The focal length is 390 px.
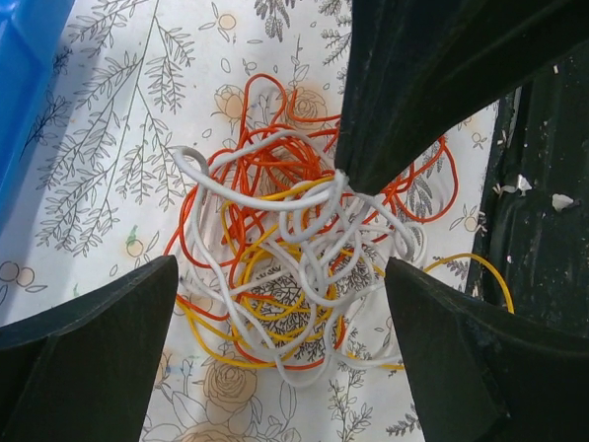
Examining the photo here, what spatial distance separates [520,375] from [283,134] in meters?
0.159

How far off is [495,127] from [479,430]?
8.06 inches

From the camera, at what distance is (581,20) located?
0.087 metres

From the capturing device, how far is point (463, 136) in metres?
0.229

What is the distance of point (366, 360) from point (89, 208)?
0.161m

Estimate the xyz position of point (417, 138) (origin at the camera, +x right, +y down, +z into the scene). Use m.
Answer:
(0.032, -0.021, 0.100)

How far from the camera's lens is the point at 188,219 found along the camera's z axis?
195 mm

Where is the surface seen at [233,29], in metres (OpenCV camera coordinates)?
(-0.034, -0.106, 0.211)

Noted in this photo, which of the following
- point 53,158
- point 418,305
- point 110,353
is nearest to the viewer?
point 110,353

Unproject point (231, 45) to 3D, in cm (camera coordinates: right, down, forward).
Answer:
(-3.5, -9.6, 21.0)

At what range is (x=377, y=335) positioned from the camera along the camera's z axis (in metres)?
0.207

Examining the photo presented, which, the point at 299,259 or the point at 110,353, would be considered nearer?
the point at 110,353

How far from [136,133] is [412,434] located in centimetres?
21.4

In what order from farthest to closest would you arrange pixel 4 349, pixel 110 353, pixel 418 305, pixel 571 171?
pixel 571 171 → pixel 418 305 → pixel 110 353 → pixel 4 349

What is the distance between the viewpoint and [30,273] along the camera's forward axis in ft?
0.590

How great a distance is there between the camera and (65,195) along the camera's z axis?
18.7 centimetres

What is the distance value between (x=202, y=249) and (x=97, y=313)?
0.103 meters

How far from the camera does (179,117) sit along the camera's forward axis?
0.201m

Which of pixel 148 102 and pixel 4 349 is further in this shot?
pixel 148 102

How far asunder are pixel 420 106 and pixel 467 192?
0.156m

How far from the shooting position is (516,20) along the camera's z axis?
7.8cm

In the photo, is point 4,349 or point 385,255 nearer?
point 4,349

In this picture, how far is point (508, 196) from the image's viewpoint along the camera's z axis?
0.237 meters
